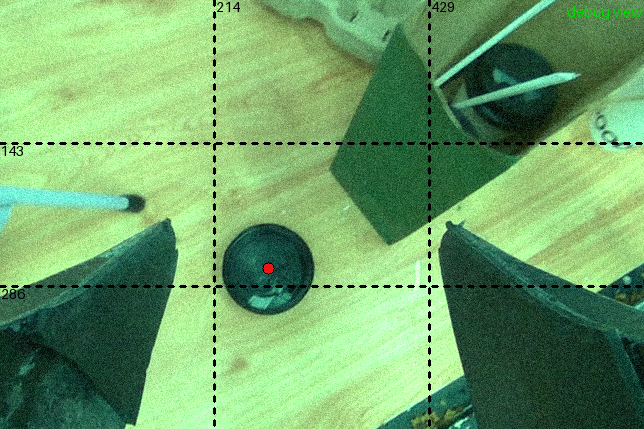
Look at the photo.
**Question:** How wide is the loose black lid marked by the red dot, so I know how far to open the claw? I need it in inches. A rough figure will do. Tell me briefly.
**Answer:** Something like 4 inches.

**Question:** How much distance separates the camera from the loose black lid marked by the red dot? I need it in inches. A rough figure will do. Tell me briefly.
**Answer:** 18 inches or so.

